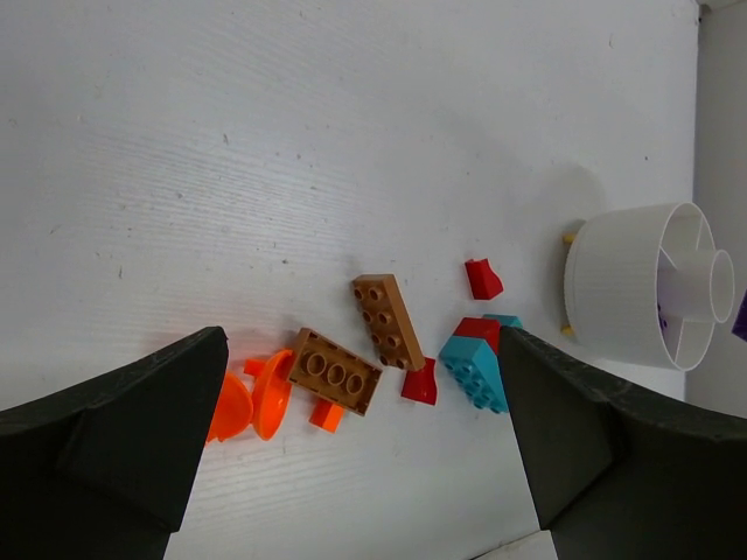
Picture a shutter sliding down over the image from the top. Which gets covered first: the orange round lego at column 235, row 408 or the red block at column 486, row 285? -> the red block
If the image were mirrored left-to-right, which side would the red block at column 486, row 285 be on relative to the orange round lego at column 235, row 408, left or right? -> left
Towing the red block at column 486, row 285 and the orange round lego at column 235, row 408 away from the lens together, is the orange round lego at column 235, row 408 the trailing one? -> yes
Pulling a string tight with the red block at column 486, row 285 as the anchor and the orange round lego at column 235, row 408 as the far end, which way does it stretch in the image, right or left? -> left
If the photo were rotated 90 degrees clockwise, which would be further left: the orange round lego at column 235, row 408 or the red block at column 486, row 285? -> the orange round lego
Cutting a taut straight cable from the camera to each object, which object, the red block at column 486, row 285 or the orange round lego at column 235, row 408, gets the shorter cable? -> the orange round lego
